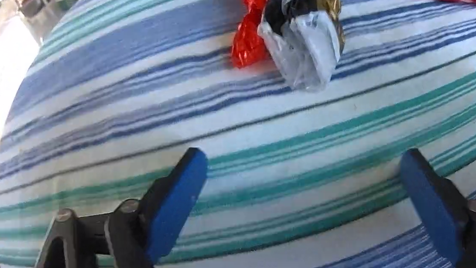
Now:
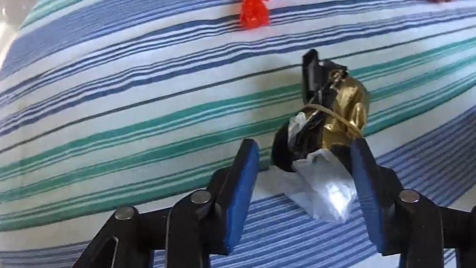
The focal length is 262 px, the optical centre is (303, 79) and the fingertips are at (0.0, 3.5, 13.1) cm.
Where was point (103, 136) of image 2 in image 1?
[85, 191]
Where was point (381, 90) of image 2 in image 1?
[416, 136]
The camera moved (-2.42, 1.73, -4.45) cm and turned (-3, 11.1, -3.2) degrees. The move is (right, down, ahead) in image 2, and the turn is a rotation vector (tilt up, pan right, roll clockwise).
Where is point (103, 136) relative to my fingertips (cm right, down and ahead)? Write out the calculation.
Same point in image 1: (85, 191)
Lens distortion: too large to triangulate
Estimated depth ≈ 12.2 cm
Right of the camera ≈ -12.1 cm
Down from the camera ≈ 3.5 cm
Offset = (right, down, depth) - fingertips = (-12.1, 3.5, 12.2) - (0.0, 3.5, 13.1) = (-12.1, 0.0, -0.9) cm
Between the fingers? no
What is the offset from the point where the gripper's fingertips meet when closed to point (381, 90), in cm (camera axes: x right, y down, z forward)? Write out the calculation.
Same point in image 1: (416, 136)
Lens distortion: too large to triangulate
Estimated depth ≈ 17.6 cm
Right of the camera ≈ 5.4 cm
Down from the camera ≈ 0.8 cm
Offset = (right, down, depth) - fingertips = (5.4, 0.8, 17.6) - (0.0, 3.5, 13.1) = (5.4, -2.7, 4.5) cm
Between the fingers? no
